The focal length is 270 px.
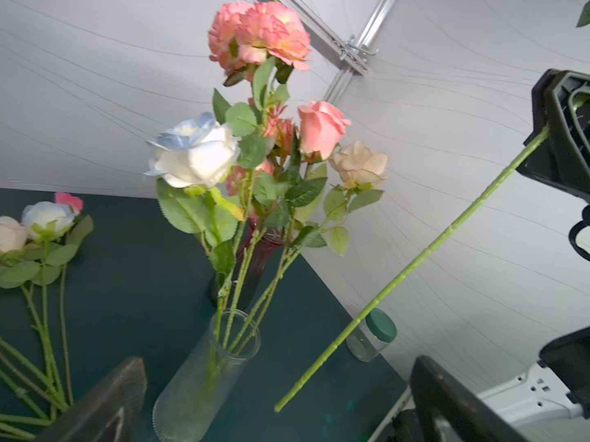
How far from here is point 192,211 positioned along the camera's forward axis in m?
0.24

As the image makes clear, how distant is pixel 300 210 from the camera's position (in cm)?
33.2

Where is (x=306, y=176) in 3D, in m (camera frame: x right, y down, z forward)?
(0.012, -0.049, 0.320)

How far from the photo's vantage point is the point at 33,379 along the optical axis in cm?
33.4

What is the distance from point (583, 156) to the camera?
0.20 meters

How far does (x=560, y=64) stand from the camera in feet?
2.02

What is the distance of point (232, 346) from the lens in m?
0.34

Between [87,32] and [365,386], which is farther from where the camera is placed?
[365,386]

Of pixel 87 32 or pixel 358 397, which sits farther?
pixel 358 397

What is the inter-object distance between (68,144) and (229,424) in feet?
1.99

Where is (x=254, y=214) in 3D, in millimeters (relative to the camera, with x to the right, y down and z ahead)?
(-51, -8, 333)

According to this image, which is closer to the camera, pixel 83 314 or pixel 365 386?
pixel 83 314

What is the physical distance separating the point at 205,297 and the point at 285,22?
1.682ft

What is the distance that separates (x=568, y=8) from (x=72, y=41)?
98.5cm

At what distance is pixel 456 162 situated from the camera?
72.8cm

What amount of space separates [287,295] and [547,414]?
1.676ft

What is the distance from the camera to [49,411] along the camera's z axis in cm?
32.1

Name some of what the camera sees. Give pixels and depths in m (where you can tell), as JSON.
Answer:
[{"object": "clear glass vase", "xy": [203, 381]}, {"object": "green-lidded jar", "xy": [372, 334], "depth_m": 0.681}, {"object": "dark ribbed vase", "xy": [258, 259]}, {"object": "stem", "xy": [411, 262]}]
